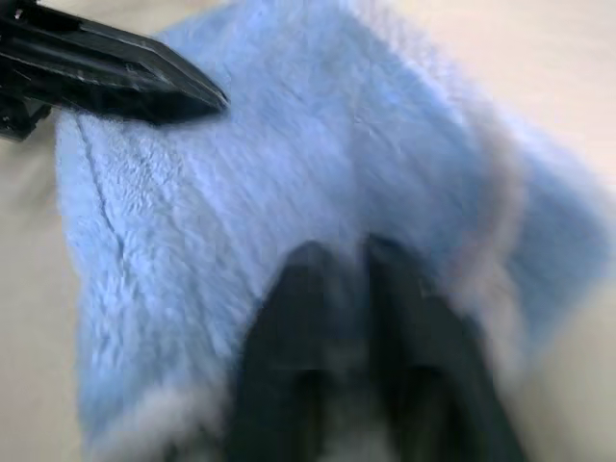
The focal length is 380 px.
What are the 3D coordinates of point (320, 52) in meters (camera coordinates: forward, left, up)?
(0.134, -0.006, 0.063)

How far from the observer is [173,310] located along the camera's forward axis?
0.283 feet

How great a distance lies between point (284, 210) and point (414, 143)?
0.131 feet

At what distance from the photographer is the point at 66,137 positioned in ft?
0.466

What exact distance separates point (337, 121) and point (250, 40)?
2.41 inches

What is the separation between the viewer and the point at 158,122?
12.9 centimetres

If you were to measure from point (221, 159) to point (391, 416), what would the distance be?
0.284 feet

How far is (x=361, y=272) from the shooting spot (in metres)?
0.088

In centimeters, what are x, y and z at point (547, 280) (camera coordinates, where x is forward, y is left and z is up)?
(8.1, -5.2, -1.1)

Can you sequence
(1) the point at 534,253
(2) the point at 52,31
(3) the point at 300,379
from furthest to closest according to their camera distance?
(2) the point at 52,31
(1) the point at 534,253
(3) the point at 300,379

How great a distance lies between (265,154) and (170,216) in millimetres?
34

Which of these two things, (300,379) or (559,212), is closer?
(300,379)

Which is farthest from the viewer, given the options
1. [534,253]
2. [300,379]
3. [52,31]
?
[52,31]

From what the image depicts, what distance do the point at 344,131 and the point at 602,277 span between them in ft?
0.240

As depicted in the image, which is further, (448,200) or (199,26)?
(199,26)

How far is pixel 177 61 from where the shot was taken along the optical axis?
131 millimetres

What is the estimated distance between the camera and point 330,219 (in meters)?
0.100

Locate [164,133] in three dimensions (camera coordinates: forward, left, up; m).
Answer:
(0.130, 0.048, 0.033)

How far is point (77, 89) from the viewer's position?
0.401ft

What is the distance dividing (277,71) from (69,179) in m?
0.081

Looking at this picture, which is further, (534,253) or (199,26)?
(199,26)

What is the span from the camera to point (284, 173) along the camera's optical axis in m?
0.112

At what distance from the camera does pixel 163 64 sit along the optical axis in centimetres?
12.7
